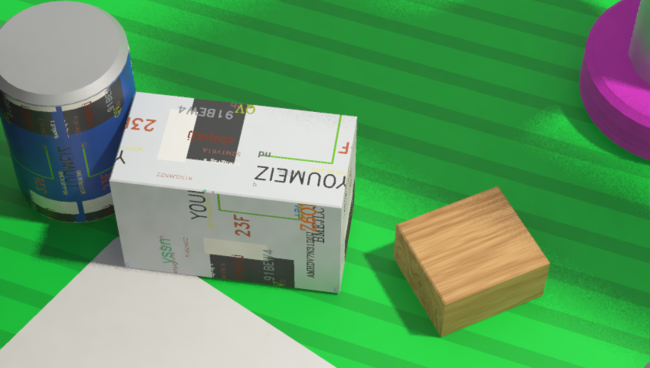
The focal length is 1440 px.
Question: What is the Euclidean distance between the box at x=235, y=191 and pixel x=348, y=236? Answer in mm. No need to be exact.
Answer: 99 millimetres

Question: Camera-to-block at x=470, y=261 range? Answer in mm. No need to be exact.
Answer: 761 millimetres

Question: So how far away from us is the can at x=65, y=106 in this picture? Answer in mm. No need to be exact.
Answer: 731 millimetres

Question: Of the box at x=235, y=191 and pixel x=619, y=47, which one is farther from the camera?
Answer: pixel x=619, y=47

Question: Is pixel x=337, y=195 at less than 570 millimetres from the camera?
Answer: no

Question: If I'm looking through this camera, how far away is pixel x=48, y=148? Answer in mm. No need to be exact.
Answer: 758 millimetres

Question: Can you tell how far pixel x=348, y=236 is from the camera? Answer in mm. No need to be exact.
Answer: 804 millimetres

